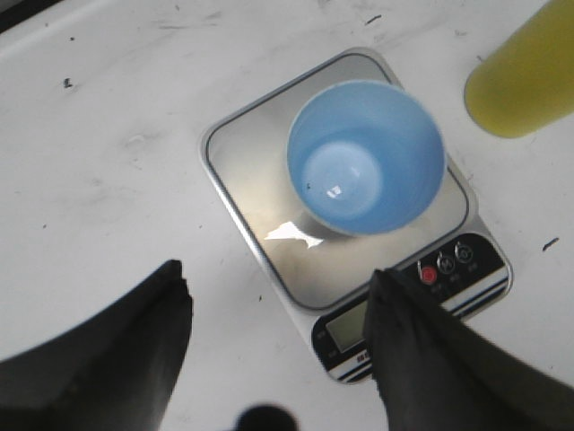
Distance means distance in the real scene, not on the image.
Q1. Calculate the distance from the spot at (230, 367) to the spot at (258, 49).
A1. 234 mm

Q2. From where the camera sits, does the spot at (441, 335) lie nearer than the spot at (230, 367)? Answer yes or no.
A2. yes

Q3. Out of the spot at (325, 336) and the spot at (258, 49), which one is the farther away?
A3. the spot at (258, 49)

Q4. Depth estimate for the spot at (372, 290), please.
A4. 118 mm

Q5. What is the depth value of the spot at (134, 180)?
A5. 325 mm

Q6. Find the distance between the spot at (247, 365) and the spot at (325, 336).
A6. 61 mm

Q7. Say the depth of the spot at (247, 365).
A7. 307 mm

